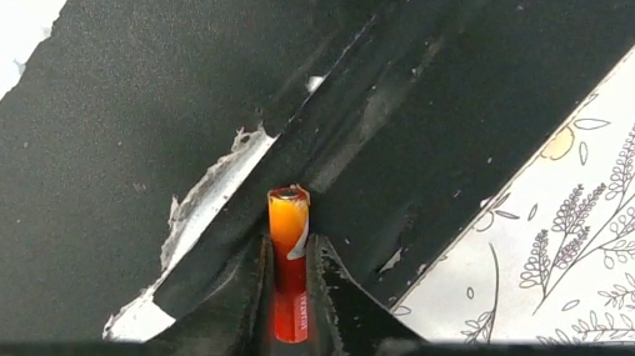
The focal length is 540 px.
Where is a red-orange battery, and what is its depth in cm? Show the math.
Position in the image: (286, 199)
Edges: (288, 186), (288, 342)
Apparent span = 342 − 186 = 156 px
Actual span ≈ 4.3 cm
Distance = focal length × actual span / apparent span = 540 × 4.3 / 156 = 14.9 cm
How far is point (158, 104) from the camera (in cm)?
13.2
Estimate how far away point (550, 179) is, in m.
0.152
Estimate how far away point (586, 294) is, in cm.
16.6
